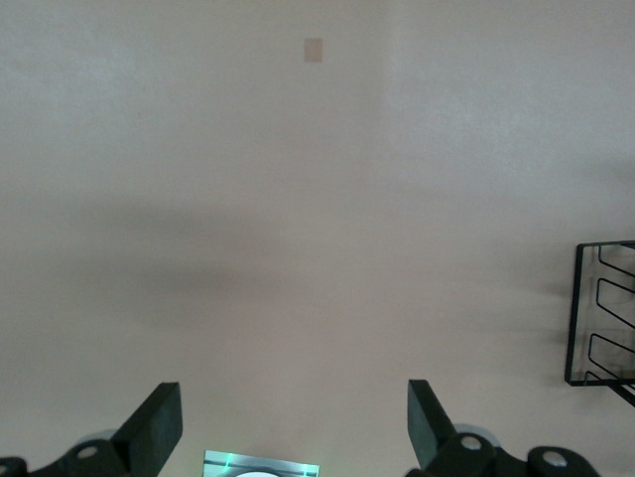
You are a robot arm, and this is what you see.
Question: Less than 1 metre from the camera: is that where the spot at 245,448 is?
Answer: Yes

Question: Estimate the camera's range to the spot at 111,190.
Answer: 0.551 metres

